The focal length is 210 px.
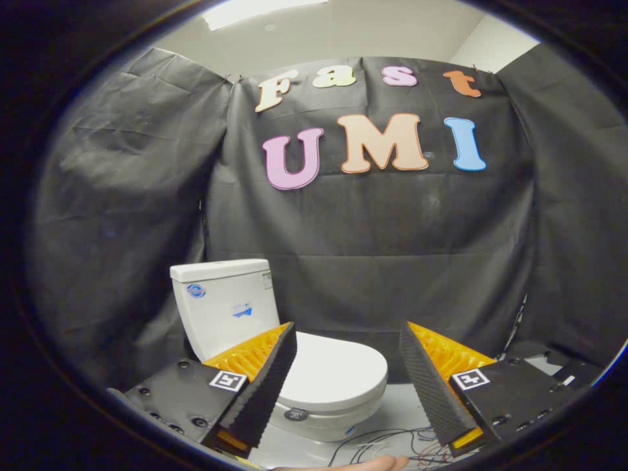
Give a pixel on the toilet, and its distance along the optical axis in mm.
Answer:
(236, 307), 599 mm

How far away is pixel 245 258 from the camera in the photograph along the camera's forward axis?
940 millimetres

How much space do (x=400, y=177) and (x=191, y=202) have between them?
0.921 metres

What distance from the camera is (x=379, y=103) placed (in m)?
0.747

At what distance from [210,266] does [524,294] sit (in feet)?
4.053

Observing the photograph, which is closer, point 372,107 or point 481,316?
point 481,316

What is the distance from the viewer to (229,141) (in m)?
0.996

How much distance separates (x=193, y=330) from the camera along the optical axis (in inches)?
18.66

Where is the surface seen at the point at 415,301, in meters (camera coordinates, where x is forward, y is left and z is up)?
(0.736, -0.392, -0.298)

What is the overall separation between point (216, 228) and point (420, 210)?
2.948 ft

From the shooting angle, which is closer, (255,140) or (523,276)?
(523,276)

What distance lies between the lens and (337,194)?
2.719 ft

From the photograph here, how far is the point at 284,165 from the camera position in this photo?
2.951 ft

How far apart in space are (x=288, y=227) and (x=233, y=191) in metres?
0.367

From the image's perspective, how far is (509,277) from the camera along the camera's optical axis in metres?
0.599

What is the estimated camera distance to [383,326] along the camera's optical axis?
76.8 cm

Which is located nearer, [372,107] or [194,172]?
[372,107]

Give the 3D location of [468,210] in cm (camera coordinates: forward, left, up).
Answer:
(66.4, -58.3, 12.1)
